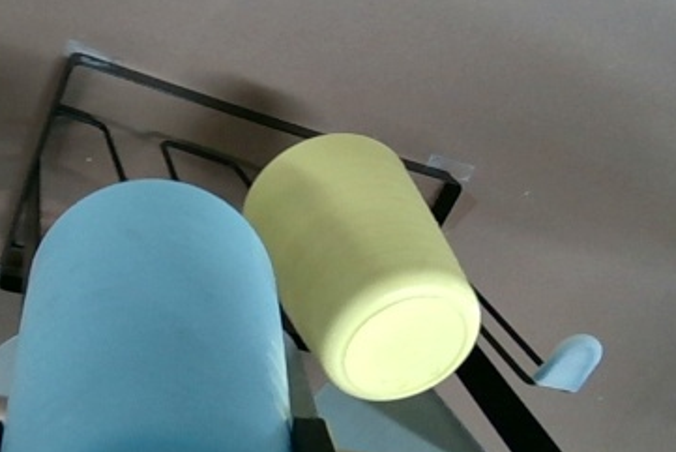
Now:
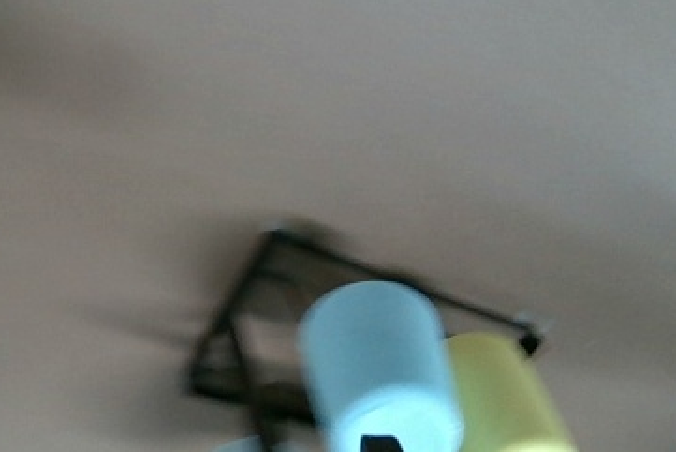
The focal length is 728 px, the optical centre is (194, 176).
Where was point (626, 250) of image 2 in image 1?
[557, 61]
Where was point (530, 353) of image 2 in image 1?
[449, 208]
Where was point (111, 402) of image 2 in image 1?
out of view
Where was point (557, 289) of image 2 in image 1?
[474, 121]
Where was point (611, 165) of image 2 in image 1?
out of view
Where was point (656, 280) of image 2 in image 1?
[600, 102]
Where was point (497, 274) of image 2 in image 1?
[393, 103]
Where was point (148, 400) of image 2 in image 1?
out of view
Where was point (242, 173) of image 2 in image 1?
out of view
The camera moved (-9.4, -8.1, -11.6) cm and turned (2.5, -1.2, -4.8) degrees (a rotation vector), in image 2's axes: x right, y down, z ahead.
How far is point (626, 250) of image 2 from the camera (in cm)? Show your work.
Same point in image 1: (557, 61)
Lens distortion: small
Corrected for the turn = (557, 61) rotated by (-2.5, 1.2, 4.8) degrees = (581, 124)
Shift in y = 124 - 250 = -126 px
Pixels from centre = 124 - 176 = -52 px
Depth = (focal length × move down - pixels from centre × move ahead) / shift = (728 × (-8.1) - (-52) × (-11.6)) / (-126) = (-5896.8 - 603.2) / (-126) = -6500 / (-126) = 51.6 cm
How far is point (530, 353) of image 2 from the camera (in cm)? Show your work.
Same point in image 1: (449, 208)
Lens distortion: small
Corrected for the turn = (449, 208) rotated by (-2.5, 1.2, 4.8) degrees = (462, 262)
Shift in y = 262 - 353 = -91 px
Pixels from centre = 262 - 176 = 86 px
Depth = (focal length × move down - pixels from centre × move ahead) / shift = (728 × (-8.1) - 86 × (-11.6)) / (-91) = (-5896.8 - (-997.6)) / (-91) = -4899.2 / (-91) = 53.8 cm
